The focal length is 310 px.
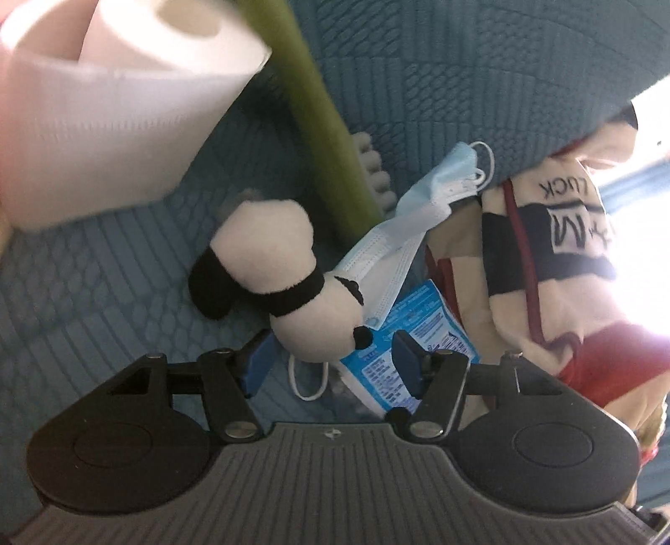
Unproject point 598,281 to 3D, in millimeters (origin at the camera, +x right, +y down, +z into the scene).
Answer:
(264, 18, 233)

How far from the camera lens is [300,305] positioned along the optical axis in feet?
0.549

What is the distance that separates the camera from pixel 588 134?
24.0 centimetres

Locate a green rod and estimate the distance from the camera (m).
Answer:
[323, 122], 0.184 m

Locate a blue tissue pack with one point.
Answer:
(382,368)

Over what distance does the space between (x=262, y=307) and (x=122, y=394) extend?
0.107m

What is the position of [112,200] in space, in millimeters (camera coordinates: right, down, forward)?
(-121, -34, 137)

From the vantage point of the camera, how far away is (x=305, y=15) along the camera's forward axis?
17.2 centimetres

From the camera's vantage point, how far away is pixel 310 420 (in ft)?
0.653

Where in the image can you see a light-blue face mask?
(415, 218)

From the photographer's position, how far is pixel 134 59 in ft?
0.252

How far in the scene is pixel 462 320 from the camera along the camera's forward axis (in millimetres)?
318

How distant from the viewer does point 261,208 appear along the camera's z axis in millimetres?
169

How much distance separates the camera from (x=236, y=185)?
0.730 feet

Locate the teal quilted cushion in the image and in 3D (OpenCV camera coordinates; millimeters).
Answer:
[105, 302], at (-123, 20, 134)

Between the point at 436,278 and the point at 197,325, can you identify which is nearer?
the point at 197,325

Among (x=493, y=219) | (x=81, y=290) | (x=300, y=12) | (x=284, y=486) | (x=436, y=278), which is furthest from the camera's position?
(x=436, y=278)

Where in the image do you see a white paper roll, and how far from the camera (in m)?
[109, 97], 0.074 m

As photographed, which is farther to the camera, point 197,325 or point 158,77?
point 197,325

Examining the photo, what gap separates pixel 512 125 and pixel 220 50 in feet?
0.881

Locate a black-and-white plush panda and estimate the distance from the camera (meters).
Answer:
[272,268], 0.163 meters

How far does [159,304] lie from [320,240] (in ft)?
0.473
